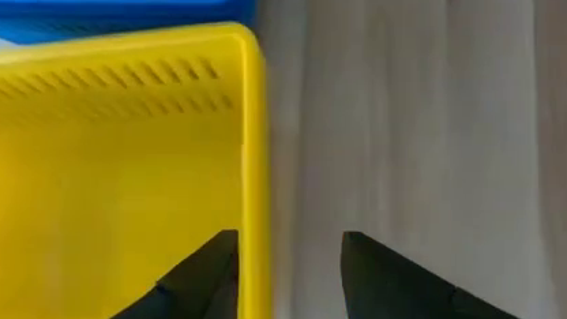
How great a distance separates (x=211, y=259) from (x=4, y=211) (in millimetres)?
205

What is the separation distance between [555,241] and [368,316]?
17.9 centimetres

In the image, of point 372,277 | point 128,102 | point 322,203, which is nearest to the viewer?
point 372,277

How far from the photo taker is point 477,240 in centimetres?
22.6

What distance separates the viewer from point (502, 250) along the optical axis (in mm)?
224

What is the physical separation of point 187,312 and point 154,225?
176mm

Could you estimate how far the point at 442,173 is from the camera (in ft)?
0.771

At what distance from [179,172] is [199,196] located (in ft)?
0.059

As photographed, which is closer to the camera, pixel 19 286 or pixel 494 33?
pixel 19 286

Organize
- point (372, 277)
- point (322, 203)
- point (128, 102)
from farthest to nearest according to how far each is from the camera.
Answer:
1. point (322, 203)
2. point (128, 102)
3. point (372, 277)

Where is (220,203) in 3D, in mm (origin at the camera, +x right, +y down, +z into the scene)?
(-33, 23, 230)

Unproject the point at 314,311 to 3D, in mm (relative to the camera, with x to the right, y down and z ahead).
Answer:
(16, 80, 230)

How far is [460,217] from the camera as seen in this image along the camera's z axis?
0.753ft

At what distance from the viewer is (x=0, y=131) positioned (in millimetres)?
235

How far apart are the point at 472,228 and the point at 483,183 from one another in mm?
24

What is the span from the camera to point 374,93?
248 mm

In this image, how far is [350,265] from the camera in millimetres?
96

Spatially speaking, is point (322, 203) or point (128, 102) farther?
point (322, 203)

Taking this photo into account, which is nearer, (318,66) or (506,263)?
(506,263)

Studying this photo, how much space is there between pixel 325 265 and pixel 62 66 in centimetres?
15.9

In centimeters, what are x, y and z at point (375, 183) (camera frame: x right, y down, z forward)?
(4.9, 1.3, 23.9)

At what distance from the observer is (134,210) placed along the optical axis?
0.766 feet

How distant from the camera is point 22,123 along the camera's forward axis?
0.231 metres
